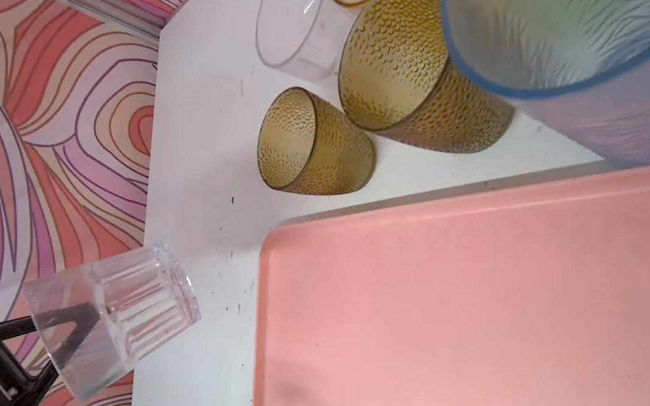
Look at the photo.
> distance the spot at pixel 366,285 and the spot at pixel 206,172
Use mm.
339 mm
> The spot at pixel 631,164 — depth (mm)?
208 mm
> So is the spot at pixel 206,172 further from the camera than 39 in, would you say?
no
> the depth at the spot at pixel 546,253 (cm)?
23.6 cm
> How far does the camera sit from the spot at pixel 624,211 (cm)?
21.2 cm
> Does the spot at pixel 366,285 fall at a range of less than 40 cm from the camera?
yes
